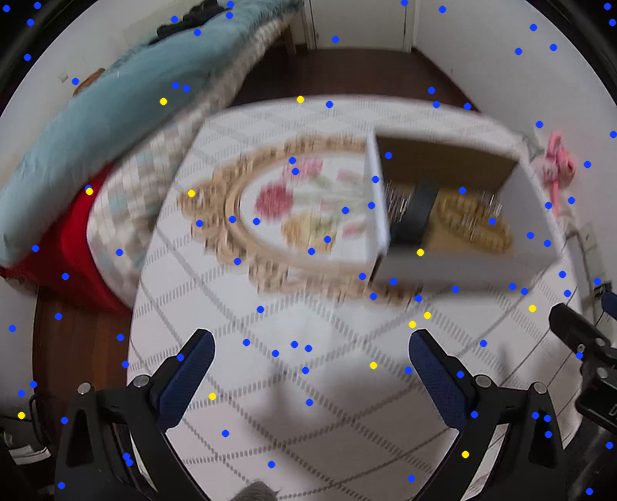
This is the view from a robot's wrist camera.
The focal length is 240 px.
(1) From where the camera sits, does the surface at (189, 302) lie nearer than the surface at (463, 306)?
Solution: Nope
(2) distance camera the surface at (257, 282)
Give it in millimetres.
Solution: ~214 mm
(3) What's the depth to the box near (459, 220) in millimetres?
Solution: ~211 mm
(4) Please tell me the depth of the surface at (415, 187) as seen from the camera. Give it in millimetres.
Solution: ~234 mm
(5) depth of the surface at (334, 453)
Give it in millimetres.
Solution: ~148 mm
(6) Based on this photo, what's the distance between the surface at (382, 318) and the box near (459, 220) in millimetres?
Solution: ~134 mm
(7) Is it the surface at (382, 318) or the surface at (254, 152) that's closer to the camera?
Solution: The surface at (382, 318)
